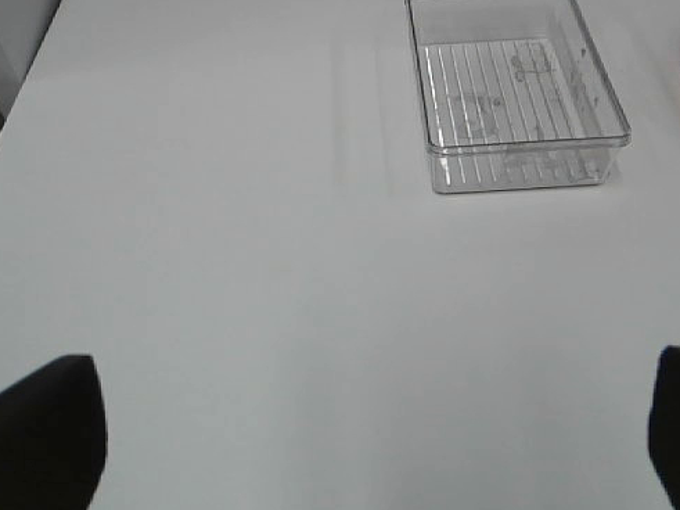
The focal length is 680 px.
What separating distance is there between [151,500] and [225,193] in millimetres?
208

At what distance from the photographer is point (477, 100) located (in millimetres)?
529

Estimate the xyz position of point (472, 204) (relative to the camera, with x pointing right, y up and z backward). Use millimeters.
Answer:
(91, 35, -464)

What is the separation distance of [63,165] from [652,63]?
1.534ft

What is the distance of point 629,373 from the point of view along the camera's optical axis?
1.253 ft

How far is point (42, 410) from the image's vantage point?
0.339 ft

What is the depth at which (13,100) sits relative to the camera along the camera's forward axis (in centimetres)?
55.8

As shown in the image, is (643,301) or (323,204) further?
(323,204)

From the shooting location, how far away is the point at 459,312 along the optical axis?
41.3 centimetres

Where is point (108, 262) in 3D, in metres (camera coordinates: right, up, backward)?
(-0.148, -0.004, -0.452)

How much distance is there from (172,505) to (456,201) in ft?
0.834

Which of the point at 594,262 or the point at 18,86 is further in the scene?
the point at 18,86

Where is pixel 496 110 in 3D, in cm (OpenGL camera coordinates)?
(12.2, 11.2, -52.1)

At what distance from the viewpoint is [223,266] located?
0.444 metres

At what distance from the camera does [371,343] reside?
15.91 inches

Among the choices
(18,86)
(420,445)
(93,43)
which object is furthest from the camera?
(93,43)

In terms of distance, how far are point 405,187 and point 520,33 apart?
0.662 ft

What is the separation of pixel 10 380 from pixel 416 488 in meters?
0.235

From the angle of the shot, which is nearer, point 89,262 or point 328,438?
point 328,438

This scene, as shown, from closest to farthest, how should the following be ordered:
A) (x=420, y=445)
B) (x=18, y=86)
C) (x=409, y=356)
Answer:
(x=420, y=445) < (x=409, y=356) < (x=18, y=86)

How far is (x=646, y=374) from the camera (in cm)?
38.1

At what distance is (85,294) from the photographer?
438 mm

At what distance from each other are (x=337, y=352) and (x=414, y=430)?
2.50 inches
